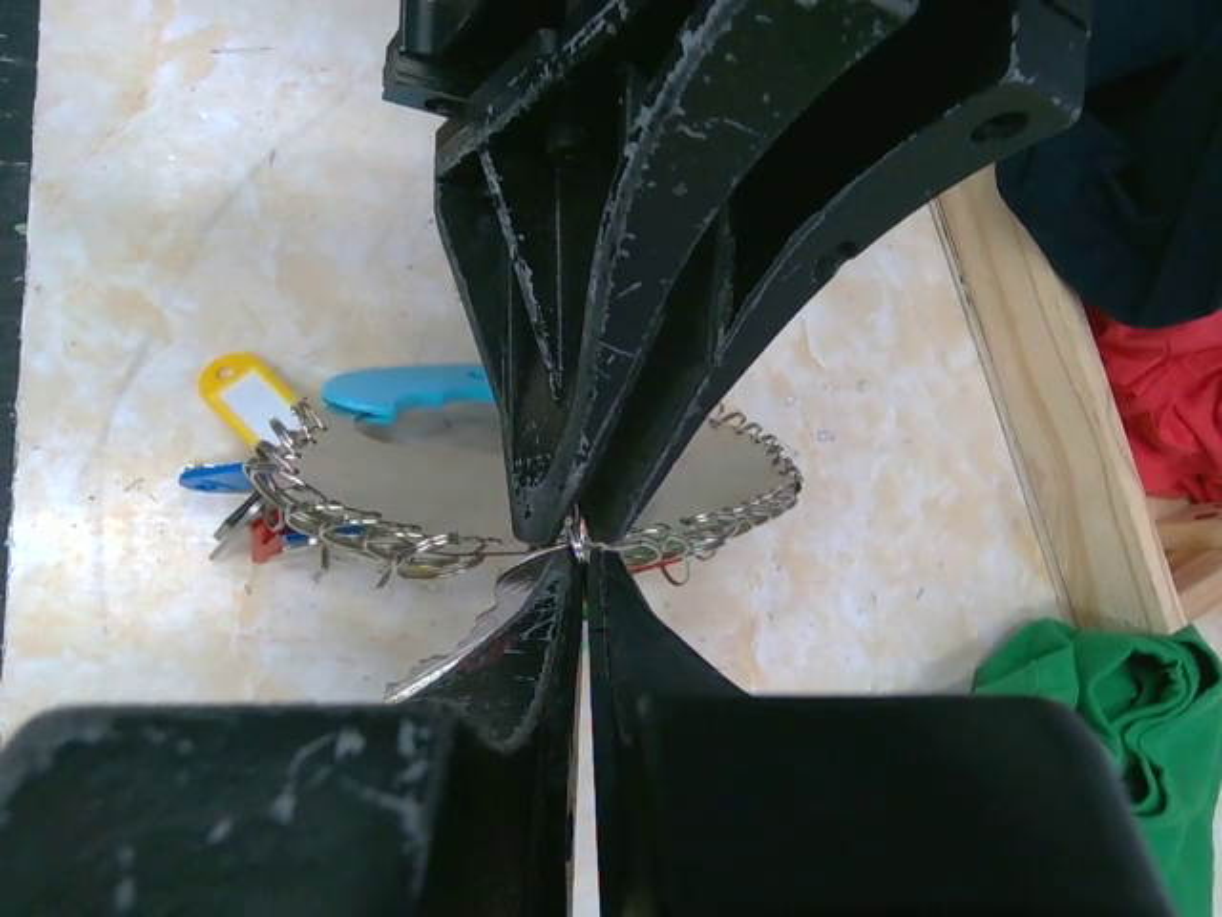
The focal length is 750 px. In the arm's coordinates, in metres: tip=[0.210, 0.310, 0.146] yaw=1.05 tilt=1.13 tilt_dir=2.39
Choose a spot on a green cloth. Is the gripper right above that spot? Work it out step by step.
Green cloth: pixel (1148, 692)
Spot straight below the gripper: (430, 588)
Gap right in the image ≈ 0.330 m
Gap up in the image ≈ -0.044 m
Image right, in the arm's axes = (cos(yaw), sin(yaw)) = (cos(1.05), sin(1.05)) = (0.498, 0.867)
Image up, in the arm's axes = (-sin(yaw), cos(yaw)) = (-0.867, 0.498)
Move = gap right × image right + gap up × image up = 0.330 × (0.498, 0.867) + (-0.044) × (-0.867, 0.498) = (0.202, 0.264) m
Goal = tip + move = (0.210, 0.310) + (0.202, 0.264) = (0.412, 0.574) m
Distance to move = √(0.202² + 0.264²) = 0.332 m
Lined up (within 0.02 m)? 0.332 ≥ 0.02, so no
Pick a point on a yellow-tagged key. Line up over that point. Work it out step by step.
Yellow-tagged key: pixel (239, 383)
Spot straight below the gripper: (430, 588)
Gap right in the image ≈ -0.069 m
Gap up in the image ≈ 0.066 m
Image right, in the arm's axes = (cos(yaw), sin(yaw)) = (cos(1.05), sin(1.05)) = (0.498, 0.867)
Image up, in the arm's axes = (-sin(yaw), cos(yaw)) = (-0.867, 0.498)
Move = gap right × image right + gap up × image up = -0.069 × (0.498, 0.867) + 0.066 × (-0.867, 0.498) = (-0.092, -0.027) m
Goal = tip + move = (0.210, 0.310) + (-0.092, -0.027) = (0.118, 0.283) m
Distance to move = √((-0.092)² + (-0.027)²) = 0.096 m
Already lined up (within 0.02 m)? 0.096 ≥ 0.02, so no
